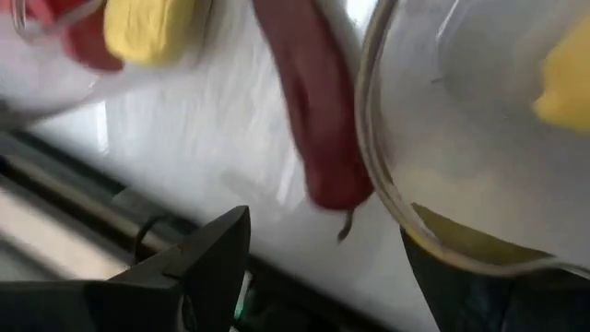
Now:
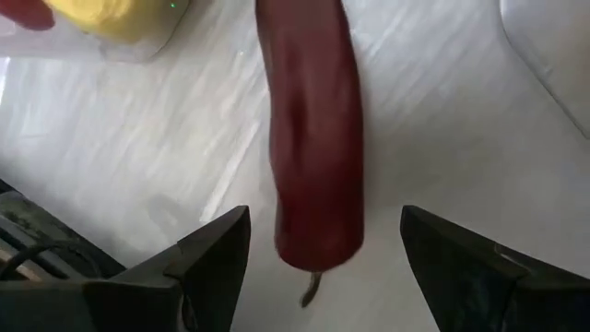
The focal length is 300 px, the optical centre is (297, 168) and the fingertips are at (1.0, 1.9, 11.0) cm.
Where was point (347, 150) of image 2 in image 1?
[345, 107]
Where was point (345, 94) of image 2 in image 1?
[333, 68]
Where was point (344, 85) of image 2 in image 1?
[331, 62]
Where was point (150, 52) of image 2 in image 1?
[192, 62]
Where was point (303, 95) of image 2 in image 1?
[301, 80]
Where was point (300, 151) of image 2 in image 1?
[307, 120]
